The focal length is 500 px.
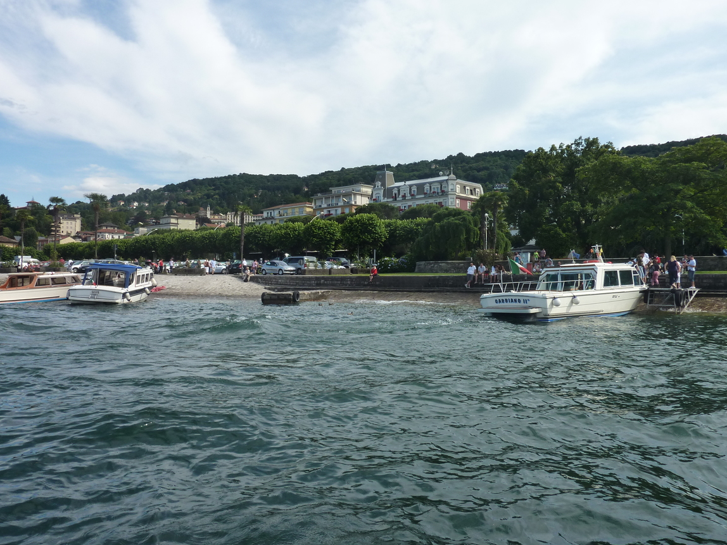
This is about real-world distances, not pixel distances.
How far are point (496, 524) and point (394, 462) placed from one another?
1617 millimetres

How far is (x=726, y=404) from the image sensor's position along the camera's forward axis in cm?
821

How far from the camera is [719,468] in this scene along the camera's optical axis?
19.3ft

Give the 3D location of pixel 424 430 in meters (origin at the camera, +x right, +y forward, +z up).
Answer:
(0.87, 7.17, -2.26)

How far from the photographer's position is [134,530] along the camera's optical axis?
4516mm

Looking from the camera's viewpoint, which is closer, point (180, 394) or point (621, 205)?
point (180, 394)

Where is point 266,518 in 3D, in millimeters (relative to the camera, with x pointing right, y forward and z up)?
(-912, 4749, -2327)

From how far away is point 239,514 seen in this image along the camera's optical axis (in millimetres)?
4820

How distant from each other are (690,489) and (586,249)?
42.5 metres

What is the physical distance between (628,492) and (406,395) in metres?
4.24

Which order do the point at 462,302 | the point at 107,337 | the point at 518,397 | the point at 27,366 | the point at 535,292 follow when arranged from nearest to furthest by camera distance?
the point at 518,397 < the point at 27,366 < the point at 107,337 < the point at 535,292 < the point at 462,302

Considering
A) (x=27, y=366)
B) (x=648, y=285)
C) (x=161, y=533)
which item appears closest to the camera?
(x=161, y=533)

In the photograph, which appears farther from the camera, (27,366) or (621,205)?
(621,205)

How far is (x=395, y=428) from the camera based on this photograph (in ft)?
24.0

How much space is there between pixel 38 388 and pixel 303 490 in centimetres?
677

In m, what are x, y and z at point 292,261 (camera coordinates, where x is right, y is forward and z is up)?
(-7.26, 51.86, 1.10)

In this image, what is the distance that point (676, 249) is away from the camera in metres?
39.1

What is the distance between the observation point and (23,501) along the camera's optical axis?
16.6 ft

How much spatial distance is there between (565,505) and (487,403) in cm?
346

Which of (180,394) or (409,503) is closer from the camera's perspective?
(409,503)

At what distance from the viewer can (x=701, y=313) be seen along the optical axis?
71.4 feet

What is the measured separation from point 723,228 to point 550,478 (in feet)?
112

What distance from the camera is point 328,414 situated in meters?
7.94
